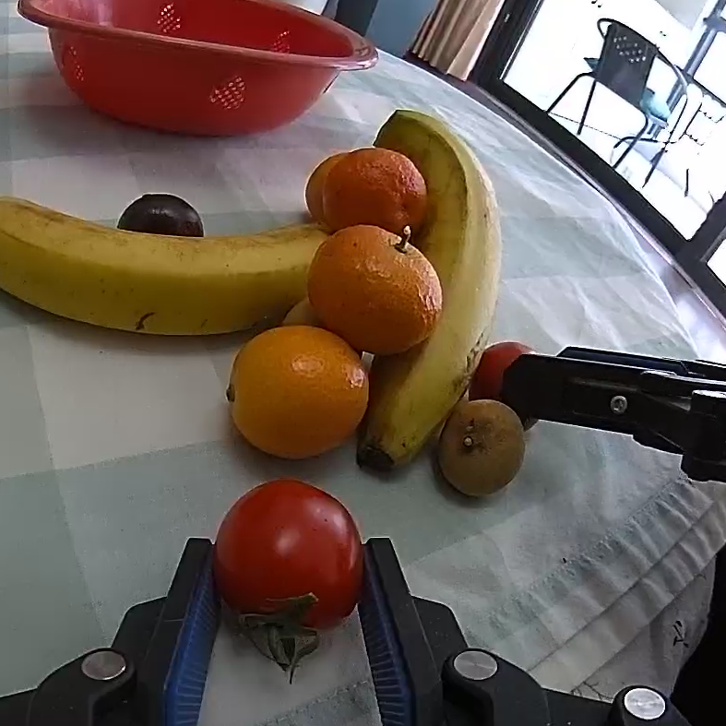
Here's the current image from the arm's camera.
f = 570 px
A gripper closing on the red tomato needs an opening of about 0.029 metres.
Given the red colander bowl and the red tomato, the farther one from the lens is the red colander bowl.
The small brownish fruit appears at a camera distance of 0.160 metres.
